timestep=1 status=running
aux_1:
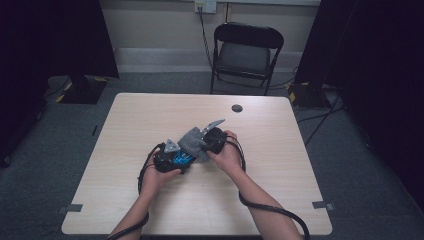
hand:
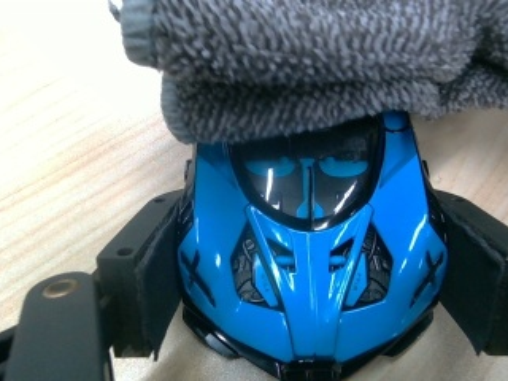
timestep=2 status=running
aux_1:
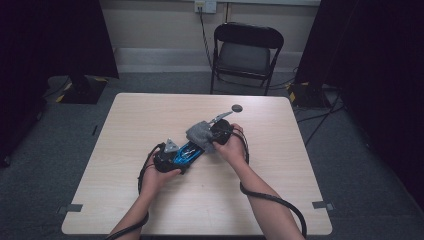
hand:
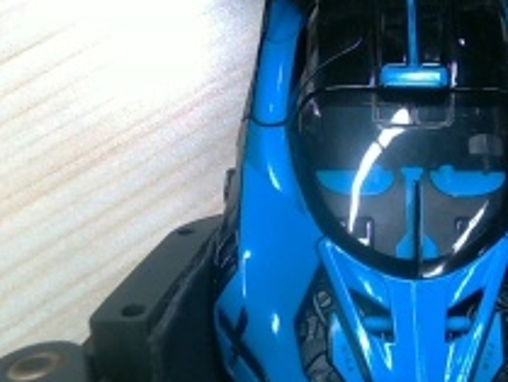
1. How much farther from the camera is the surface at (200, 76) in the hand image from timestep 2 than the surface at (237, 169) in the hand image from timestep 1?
6.3 centimetres.
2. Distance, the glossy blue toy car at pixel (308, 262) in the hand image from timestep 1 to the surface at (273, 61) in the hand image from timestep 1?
4.1 centimetres.
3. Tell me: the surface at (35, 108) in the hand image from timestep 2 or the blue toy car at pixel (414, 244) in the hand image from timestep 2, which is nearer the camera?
The blue toy car at pixel (414, 244) in the hand image from timestep 2.
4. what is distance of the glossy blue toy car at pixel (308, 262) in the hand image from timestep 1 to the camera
7.2 centimetres.
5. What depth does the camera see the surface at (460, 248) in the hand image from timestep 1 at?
7.1 centimetres.
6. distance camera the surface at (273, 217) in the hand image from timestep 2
8.0 centimetres.
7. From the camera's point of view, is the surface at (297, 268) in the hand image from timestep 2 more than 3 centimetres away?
Yes.
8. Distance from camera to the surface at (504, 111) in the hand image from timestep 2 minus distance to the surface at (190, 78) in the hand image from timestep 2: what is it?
-6.6 centimetres.
